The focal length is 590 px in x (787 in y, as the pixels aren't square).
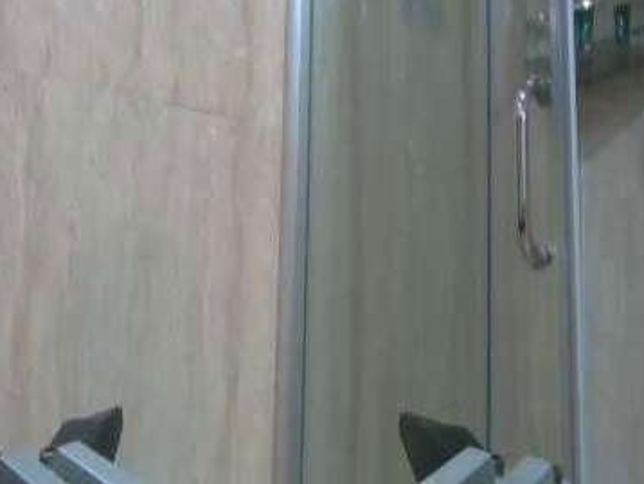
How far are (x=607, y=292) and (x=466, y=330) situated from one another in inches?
34.41

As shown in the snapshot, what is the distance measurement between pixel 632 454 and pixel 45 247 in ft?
4.156

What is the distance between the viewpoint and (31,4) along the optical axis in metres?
0.773

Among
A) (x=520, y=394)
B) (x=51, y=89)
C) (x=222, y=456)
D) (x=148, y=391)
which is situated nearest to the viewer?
(x=520, y=394)

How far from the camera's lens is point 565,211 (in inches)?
26.66

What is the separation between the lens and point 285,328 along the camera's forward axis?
0.969 meters

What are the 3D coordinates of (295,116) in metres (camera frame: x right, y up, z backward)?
(-0.049, 0.162, -0.999)

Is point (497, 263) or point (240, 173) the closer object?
point (497, 263)

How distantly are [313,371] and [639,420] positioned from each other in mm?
831

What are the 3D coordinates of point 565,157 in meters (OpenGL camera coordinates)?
(0.260, 0.070, -0.681)

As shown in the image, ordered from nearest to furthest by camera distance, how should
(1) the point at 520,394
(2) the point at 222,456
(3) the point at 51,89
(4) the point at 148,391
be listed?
(1) the point at 520,394 → (3) the point at 51,89 → (4) the point at 148,391 → (2) the point at 222,456

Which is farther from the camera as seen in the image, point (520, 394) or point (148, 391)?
point (148, 391)

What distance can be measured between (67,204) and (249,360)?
0.345 metres

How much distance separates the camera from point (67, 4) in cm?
80.3

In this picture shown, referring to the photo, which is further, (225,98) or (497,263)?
(225,98)

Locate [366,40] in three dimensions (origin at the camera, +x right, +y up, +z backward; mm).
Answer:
(63, 235, -922)

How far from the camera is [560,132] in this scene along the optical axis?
687mm

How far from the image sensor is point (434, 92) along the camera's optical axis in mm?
799

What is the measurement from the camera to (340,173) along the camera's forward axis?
94.5 centimetres

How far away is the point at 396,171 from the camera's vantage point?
84.5cm

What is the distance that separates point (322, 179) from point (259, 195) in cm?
10.7

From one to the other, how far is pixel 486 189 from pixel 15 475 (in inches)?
25.30

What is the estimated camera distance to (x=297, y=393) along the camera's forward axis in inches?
37.57
